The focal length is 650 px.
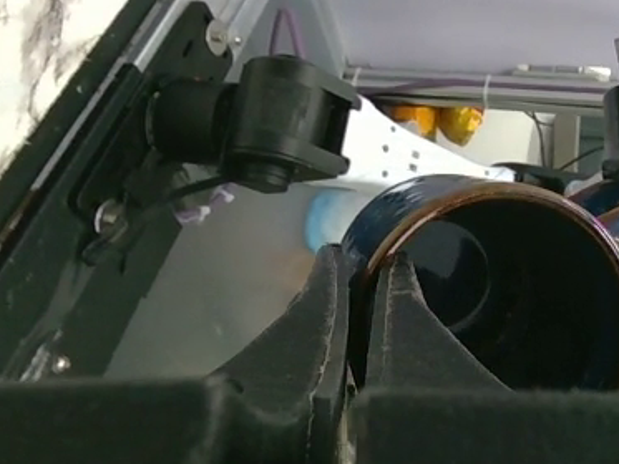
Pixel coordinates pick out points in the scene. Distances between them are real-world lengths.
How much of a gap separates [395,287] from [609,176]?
7.8 cm

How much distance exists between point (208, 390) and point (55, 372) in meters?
0.45

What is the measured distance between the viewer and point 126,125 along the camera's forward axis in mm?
465

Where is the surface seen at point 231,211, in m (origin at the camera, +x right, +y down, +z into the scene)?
(-0.071, -0.020, 0.621)

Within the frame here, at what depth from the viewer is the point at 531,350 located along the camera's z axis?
166 mm

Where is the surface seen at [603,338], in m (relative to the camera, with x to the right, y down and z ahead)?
(0.068, 0.025, 0.144)

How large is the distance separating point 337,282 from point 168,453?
3.25 inches

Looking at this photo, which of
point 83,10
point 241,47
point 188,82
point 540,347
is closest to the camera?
point 540,347

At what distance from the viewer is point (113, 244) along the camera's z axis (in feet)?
1.57

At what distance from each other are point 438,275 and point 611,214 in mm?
51

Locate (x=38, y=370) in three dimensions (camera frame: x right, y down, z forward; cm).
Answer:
(-16.7, 8.6, 44.1)

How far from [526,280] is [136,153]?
0.36 meters

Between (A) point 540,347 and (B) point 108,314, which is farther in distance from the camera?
(B) point 108,314

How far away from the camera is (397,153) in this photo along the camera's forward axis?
1.538 feet

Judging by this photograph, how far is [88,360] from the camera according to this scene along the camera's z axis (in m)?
0.48

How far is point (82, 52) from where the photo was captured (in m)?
0.43

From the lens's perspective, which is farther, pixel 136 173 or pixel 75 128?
pixel 136 173

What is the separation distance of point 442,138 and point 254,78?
475 mm

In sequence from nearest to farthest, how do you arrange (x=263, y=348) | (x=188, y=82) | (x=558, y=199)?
(x=263, y=348), (x=558, y=199), (x=188, y=82)

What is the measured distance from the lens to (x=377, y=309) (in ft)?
0.34

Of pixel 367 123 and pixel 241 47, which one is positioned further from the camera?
pixel 241 47

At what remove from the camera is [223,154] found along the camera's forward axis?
44.5cm

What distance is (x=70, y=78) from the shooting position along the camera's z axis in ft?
1.40
